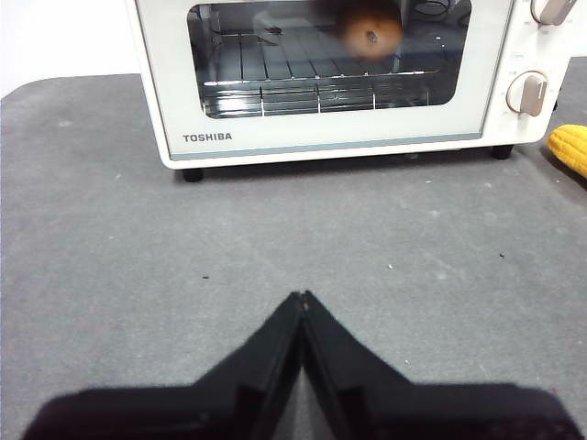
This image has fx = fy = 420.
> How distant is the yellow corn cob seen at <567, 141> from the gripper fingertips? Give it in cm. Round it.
40 centimetres
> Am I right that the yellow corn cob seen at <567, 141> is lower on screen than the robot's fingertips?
no
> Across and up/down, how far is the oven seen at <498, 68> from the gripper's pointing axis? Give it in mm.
right by 168 millimetres / up by 68 millimetres
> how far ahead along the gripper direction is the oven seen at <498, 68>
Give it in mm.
275 millimetres
